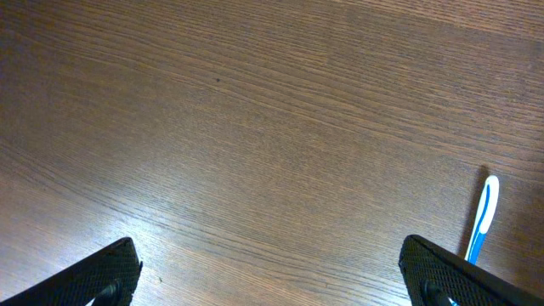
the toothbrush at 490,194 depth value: 9.1in
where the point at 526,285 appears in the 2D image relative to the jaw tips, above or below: Below
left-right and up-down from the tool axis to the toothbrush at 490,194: Right: 7.2in; down: 2.4in
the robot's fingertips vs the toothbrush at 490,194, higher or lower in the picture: Lower
